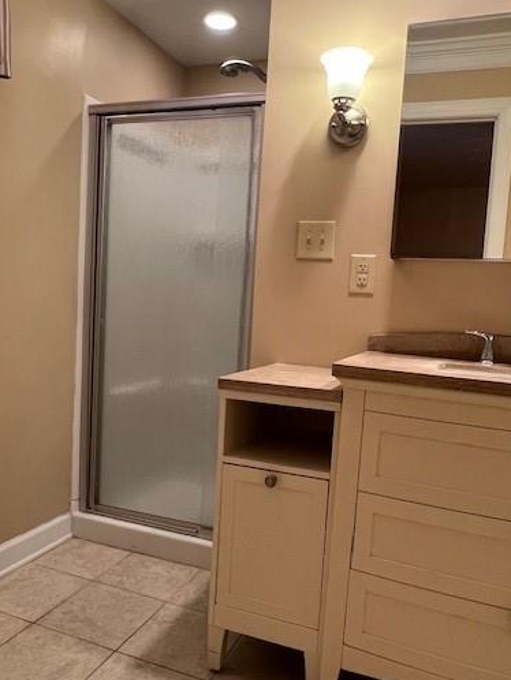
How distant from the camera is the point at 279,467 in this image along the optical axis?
137cm

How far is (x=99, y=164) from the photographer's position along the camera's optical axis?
7.14ft

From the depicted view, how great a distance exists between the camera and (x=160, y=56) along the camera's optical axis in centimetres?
263

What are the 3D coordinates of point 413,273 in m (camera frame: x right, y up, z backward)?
(0.50, 0.21, -1.70)

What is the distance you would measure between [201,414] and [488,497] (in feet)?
3.90

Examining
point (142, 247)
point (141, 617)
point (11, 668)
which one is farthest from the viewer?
point (142, 247)

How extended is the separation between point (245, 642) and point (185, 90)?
8.66 ft

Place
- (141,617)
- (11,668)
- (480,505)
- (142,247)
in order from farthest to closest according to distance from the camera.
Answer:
(142,247), (141,617), (11,668), (480,505)

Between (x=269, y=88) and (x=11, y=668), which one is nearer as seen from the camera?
(x=11, y=668)

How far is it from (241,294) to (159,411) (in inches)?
23.8

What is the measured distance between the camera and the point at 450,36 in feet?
5.32

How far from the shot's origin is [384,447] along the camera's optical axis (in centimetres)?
123

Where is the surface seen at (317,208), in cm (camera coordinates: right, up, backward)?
(21, 44, -178)

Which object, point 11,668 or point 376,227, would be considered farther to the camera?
point 376,227

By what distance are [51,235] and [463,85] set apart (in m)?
1.53

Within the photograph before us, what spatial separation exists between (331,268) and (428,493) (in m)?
0.84

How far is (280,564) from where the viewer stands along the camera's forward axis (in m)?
1.36

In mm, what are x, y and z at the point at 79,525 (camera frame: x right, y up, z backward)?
(-753, -794, -2206)

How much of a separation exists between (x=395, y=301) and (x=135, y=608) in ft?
4.37

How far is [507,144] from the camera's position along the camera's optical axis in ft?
5.23

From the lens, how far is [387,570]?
1.24m

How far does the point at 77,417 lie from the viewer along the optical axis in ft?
7.31

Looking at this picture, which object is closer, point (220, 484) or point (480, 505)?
point (480, 505)
